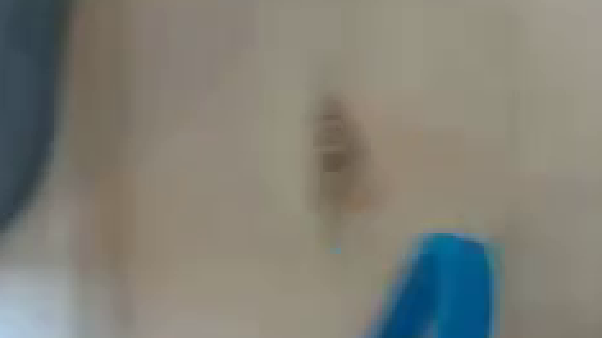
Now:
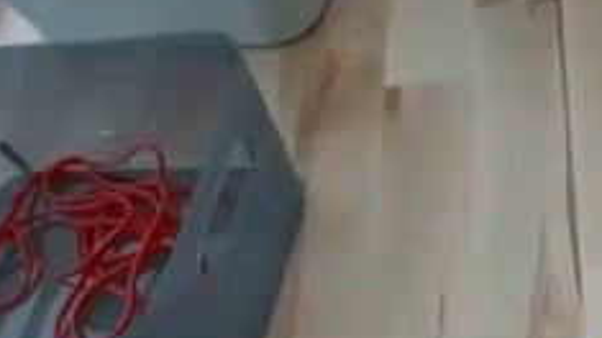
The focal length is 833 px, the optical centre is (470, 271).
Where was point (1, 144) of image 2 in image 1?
out of view
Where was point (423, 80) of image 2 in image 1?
out of view
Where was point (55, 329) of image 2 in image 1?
out of view
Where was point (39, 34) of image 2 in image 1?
out of view
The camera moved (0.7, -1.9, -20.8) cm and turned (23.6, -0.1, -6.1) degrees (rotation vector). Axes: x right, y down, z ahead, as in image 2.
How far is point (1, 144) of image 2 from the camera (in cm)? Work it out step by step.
Match in image 1: out of view, so can't triangulate
Depth by eye ≈ 41.1 cm
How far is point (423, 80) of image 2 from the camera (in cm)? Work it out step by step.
Match in image 1: out of view, so can't triangulate
Depth by eye ≈ 39.8 cm
